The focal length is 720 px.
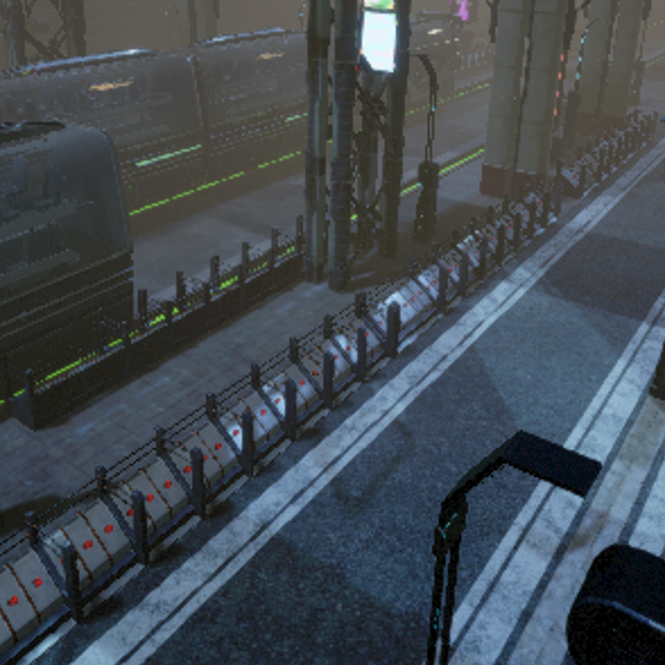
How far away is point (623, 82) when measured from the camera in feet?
104

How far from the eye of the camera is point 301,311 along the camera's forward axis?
724 inches

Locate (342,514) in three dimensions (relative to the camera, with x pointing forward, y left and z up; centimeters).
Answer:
(1265, -10, -279)

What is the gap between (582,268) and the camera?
21217 millimetres

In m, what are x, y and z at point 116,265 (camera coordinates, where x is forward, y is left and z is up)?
(15.74, 4.81, 1.53)

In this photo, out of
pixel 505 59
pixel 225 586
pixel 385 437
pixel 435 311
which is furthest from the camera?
pixel 505 59

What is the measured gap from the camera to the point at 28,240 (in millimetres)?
15806

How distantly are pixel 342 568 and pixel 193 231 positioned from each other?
16113 millimetres

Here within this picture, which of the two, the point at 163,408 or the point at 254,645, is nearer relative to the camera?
the point at 254,645

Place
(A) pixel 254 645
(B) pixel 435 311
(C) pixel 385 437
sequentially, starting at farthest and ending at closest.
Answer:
1. (B) pixel 435 311
2. (C) pixel 385 437
3. (A) pixel 254 645

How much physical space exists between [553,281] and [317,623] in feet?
41.0

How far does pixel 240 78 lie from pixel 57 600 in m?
21.6

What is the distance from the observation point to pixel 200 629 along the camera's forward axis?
421 inches

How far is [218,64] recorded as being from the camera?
2800 centimetres

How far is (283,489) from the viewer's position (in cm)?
1304

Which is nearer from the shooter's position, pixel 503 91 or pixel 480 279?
pixel 480 279

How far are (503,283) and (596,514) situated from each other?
834 centimetres

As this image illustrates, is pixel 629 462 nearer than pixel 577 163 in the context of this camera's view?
Yes

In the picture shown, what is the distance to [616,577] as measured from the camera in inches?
207

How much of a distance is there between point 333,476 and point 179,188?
15997mm

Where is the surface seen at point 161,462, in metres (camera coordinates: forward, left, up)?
(12.34, 2.84, -2.01)

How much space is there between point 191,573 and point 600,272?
14.5 meters

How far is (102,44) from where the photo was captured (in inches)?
1601
